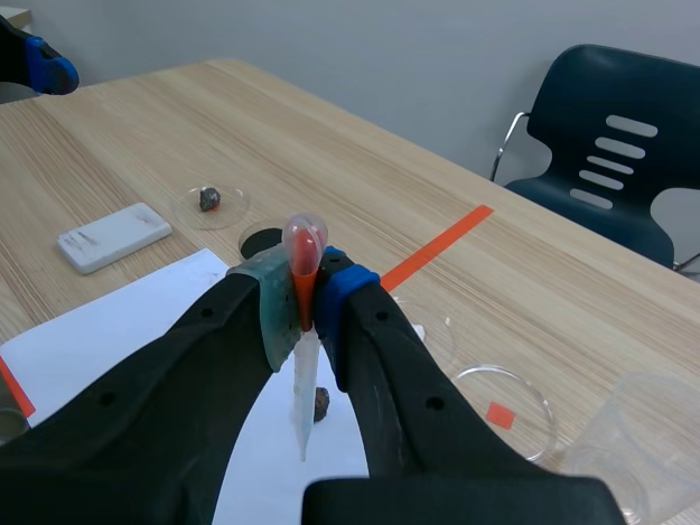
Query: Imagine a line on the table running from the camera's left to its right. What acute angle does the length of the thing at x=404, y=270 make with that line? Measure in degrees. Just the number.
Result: 46
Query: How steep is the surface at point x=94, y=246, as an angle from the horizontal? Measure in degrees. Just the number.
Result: 2
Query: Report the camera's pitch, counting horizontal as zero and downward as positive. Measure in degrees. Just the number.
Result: 43
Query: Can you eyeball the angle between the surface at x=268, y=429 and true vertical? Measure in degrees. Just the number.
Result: 90
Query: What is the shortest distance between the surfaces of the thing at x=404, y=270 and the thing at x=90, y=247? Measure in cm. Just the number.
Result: 23.7
